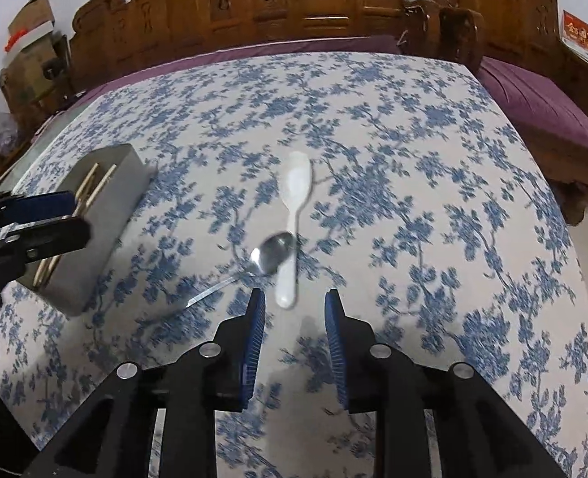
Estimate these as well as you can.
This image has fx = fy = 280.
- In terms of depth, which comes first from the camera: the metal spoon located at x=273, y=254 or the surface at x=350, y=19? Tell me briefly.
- That would be the metal spoon located at x=273, y=254.
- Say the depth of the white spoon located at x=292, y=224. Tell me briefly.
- Maybe 24.1 cm.
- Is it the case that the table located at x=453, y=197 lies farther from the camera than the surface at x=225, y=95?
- No.
